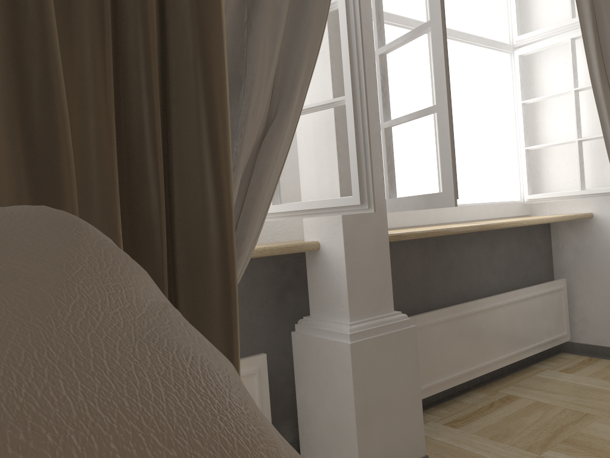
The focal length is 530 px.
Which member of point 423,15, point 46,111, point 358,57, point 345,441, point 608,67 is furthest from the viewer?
point 423,15

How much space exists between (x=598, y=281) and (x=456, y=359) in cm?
114

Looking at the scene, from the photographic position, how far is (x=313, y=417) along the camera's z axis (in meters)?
1.75

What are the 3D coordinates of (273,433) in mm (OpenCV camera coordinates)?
(-13, 83, 214)

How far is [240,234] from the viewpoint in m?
1.00

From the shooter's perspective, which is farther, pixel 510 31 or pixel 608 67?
pixel 510 31

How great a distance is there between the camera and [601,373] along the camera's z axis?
8.68ft

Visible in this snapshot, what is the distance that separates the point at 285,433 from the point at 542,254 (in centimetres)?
193

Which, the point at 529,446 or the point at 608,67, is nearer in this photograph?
the point at 529,446

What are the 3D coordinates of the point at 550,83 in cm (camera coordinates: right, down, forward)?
(142, -84, 305)

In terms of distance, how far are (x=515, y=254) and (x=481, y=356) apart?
0.69m

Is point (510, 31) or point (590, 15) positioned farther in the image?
point (510, 31)

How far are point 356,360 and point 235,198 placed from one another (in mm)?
811

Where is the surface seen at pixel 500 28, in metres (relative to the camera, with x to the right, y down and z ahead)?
(1.17, -1.20, 3.17)

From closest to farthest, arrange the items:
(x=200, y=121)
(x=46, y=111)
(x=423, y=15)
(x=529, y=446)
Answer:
(x=46, y=111) → (x=200, y=121) → (x=529, y=446) → (x=423, y=15)

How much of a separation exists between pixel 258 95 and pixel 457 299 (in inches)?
72.0

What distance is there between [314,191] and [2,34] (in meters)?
1.14

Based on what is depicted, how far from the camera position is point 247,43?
1033 mm

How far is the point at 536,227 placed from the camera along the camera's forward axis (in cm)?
302

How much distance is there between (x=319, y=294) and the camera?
1756 mm

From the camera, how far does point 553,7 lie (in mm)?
3011

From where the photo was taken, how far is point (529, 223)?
2515mm

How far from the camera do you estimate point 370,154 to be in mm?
1455
